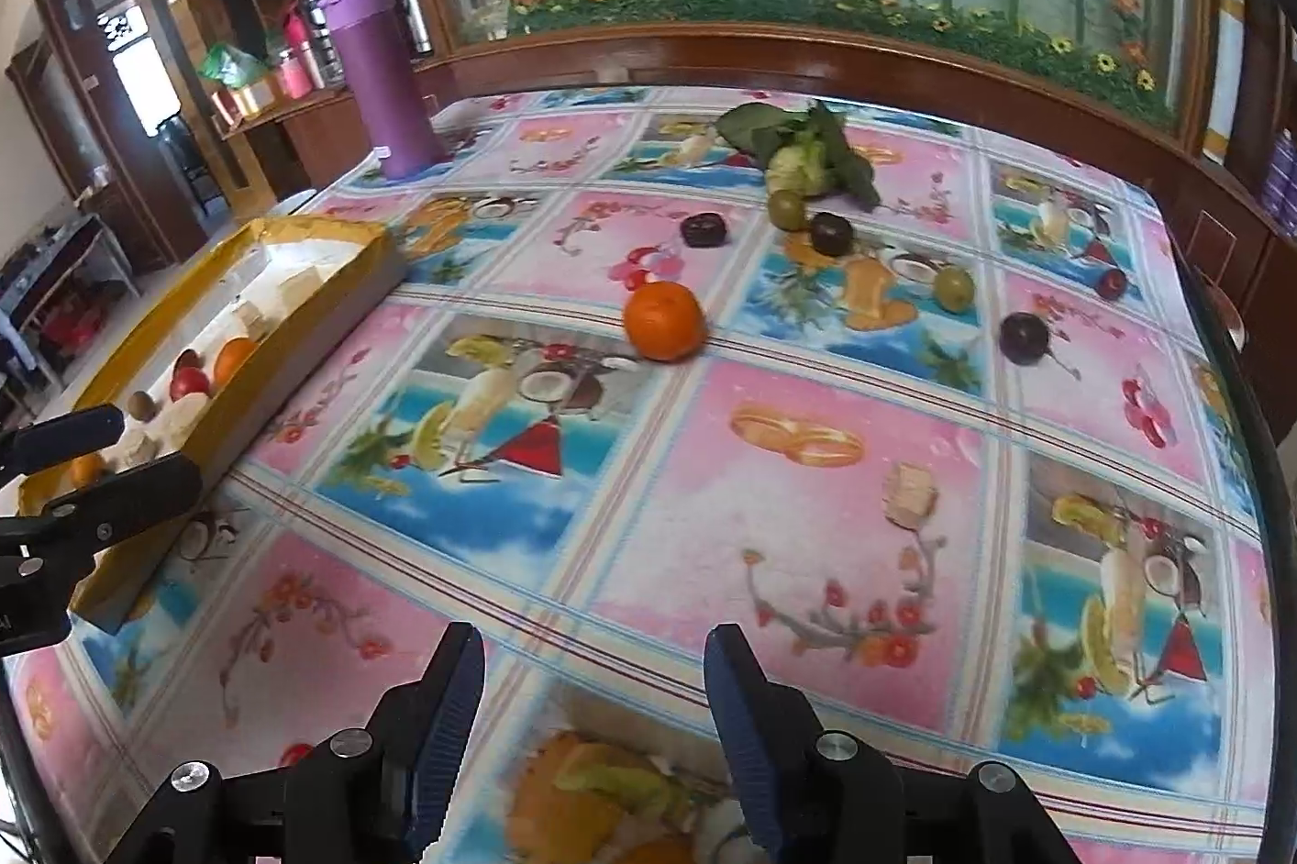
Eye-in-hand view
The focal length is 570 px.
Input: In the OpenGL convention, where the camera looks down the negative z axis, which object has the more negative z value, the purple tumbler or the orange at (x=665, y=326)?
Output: the purple tumbler
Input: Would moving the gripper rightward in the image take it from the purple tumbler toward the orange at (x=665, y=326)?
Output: yes
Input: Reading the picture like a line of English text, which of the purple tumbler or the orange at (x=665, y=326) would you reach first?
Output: the purple tumbler
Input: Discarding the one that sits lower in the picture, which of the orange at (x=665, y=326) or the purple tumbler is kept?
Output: the purple tumbler
